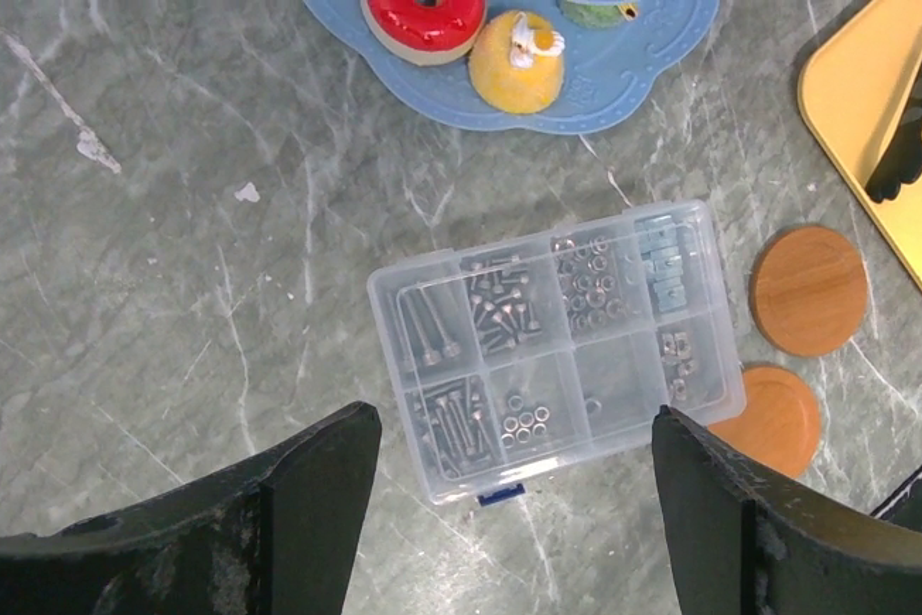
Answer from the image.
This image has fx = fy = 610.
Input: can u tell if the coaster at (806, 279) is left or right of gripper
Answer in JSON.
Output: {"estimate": "right"}
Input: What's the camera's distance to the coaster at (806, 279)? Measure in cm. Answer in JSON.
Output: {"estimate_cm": 42.0}
